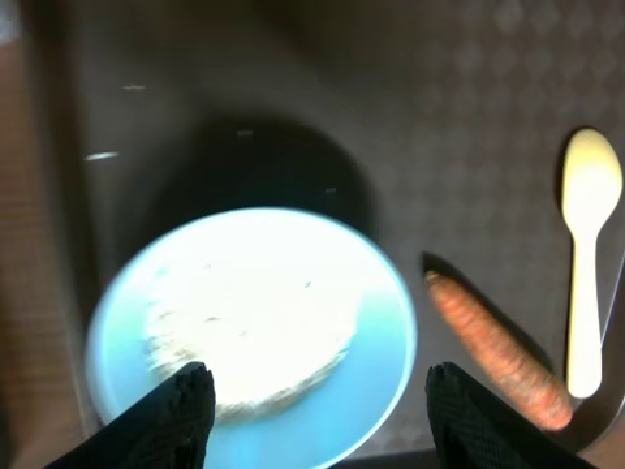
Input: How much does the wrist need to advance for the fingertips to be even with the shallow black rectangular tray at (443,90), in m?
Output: 0.129 metres
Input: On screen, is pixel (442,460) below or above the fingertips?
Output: Below
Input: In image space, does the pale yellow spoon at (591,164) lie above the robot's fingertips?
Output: Yes
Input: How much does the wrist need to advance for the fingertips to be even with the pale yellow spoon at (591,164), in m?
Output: 0.132 metres
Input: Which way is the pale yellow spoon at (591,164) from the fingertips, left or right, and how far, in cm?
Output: 13.6 centimetres right
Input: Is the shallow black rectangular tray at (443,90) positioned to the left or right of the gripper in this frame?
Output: Right
